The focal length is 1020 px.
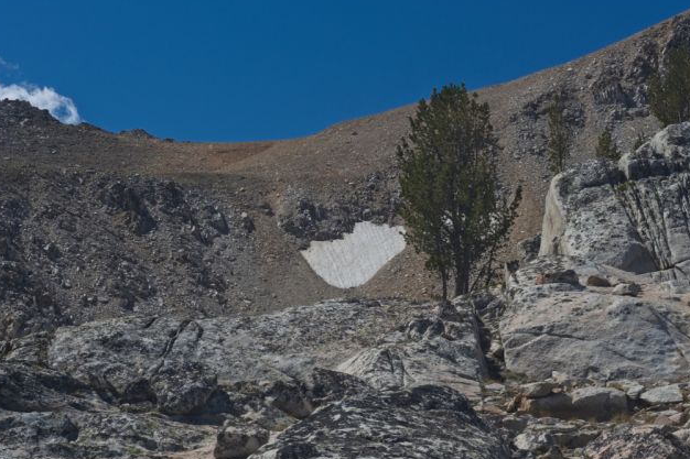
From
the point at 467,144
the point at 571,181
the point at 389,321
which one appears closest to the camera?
the point at 389,321

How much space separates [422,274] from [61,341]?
177 ft

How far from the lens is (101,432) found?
15409 mm

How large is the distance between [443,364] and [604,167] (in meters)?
13.3

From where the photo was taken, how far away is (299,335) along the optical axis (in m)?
23.8

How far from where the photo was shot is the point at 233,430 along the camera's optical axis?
1439cm

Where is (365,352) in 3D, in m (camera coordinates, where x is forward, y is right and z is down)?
(21.87, 0.44, 2.67)

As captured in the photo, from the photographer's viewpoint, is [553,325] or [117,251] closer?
[553,325]

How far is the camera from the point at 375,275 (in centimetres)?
7898

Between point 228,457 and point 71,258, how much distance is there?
64.4 meters

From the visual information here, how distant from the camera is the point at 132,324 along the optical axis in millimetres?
21640

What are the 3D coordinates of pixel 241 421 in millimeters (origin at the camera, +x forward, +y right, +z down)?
(16989, -1741, 3241)

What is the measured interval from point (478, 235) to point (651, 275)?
56.8 feet

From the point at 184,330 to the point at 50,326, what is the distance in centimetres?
4527

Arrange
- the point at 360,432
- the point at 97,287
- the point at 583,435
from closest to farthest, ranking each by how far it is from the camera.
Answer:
the point at 360,432 < the point at 583,435 < the point at 97,287

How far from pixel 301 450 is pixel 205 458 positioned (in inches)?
116

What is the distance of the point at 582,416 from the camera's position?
17.7m

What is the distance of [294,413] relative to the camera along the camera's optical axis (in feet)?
57.7

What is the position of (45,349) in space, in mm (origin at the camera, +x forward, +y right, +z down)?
(20346, -6076, 2436)

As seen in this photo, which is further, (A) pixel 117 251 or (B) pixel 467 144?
(A) pixel 117 251

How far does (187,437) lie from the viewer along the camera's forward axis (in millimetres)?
15957

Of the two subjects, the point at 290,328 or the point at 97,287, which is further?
the point at 97,287

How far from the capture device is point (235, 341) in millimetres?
22174
